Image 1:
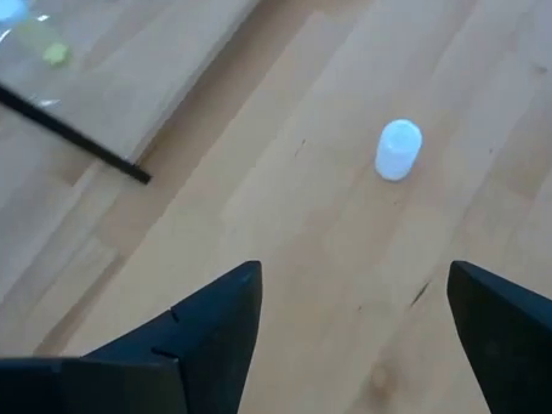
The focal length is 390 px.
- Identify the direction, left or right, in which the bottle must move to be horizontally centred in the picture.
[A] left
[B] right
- [A]
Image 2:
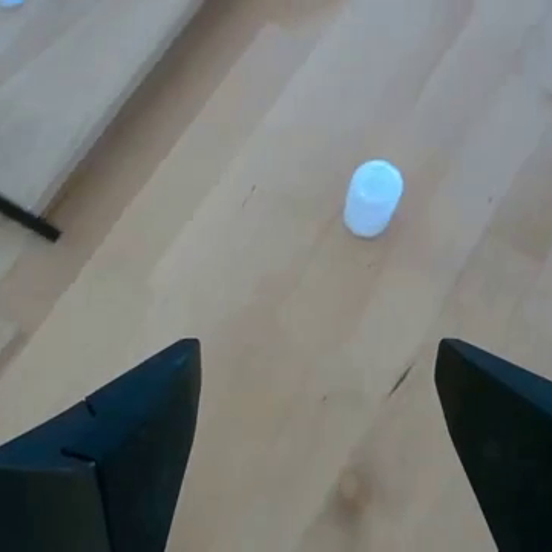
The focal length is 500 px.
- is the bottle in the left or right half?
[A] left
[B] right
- [B]
